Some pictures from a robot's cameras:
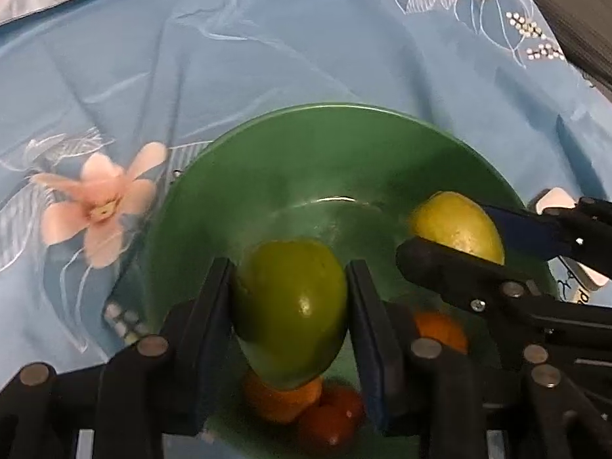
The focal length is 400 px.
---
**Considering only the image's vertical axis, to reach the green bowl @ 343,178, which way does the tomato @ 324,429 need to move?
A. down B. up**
B.

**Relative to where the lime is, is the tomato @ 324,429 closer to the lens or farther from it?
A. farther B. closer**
A.

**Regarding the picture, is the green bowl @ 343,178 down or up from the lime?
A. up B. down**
A.

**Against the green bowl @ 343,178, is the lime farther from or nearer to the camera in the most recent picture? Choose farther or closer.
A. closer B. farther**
A.

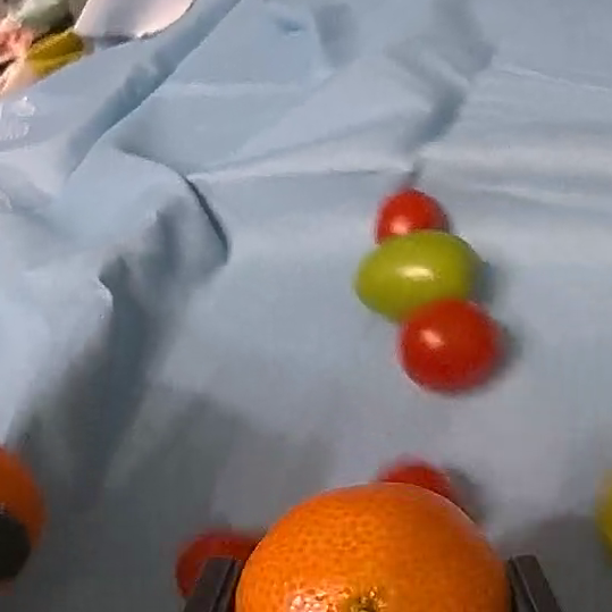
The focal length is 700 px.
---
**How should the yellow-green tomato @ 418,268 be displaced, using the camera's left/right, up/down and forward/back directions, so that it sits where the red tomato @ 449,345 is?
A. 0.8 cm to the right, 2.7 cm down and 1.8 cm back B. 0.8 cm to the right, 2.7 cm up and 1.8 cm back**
A.

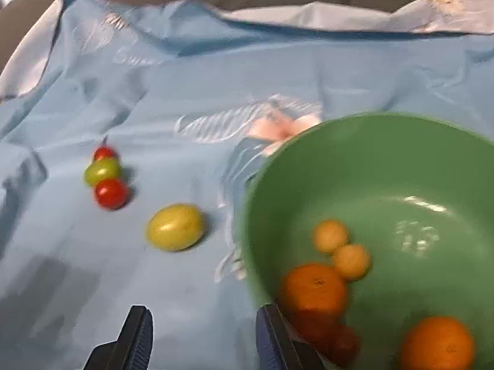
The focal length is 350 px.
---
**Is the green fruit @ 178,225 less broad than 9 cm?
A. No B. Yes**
B.

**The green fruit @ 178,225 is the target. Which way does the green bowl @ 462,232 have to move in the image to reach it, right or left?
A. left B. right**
A.

